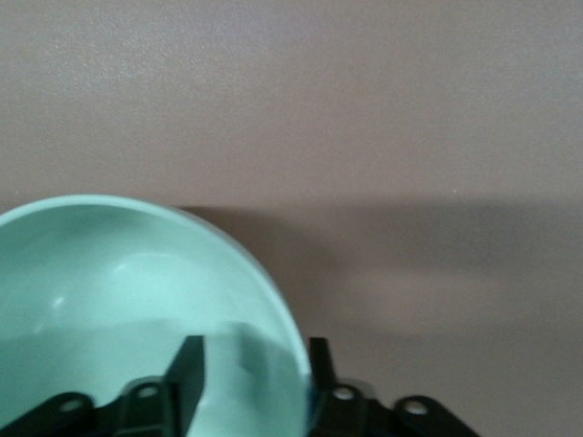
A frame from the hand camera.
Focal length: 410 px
[request] What's the range from the camera to the spot at pixel (x=32, y=96)?
(1) 3.7 cm
(2) 17.2 cm
(3) 7.9 cm
(4) 1.7 cm
[reply] (2)
[request] the depth at the spot at pixel (x=521, y=133)?
(1) 8.1 cm
(2) 16.5 cm
[reply] (2)
[request] Say the depth of the spot at pixel (x=240, y=322).
(1) 17.0 cm
(2) 64.2 cm
(3) 26.5 cm
(4) 41.3 cm
[reply] (1)
[request] please estimate depth for the spot at pixel (x=74, y=58)
(1) 11.7 cm
(2) 16.8 cm
[reply] (2)
